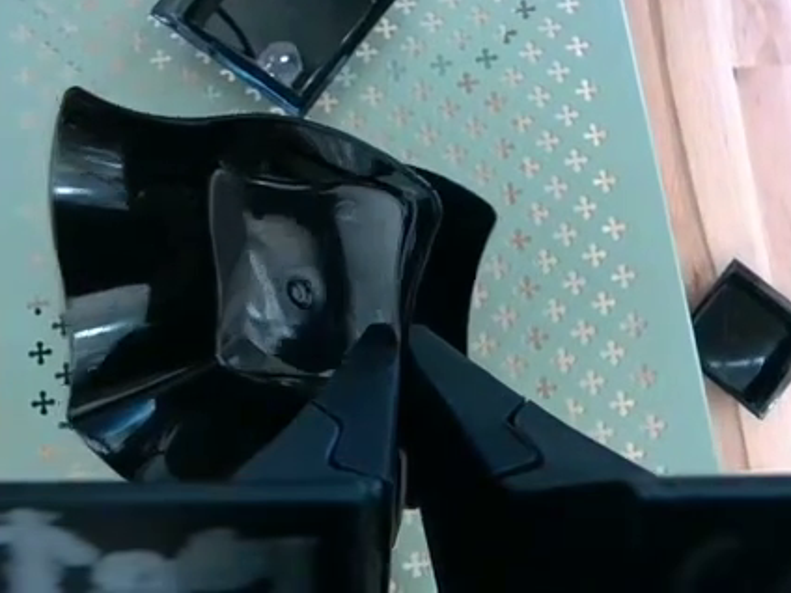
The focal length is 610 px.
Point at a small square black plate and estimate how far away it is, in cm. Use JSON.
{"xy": [760, 338], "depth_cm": 33.2}
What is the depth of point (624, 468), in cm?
6.2
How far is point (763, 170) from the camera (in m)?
0.35
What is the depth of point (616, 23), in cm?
20.8
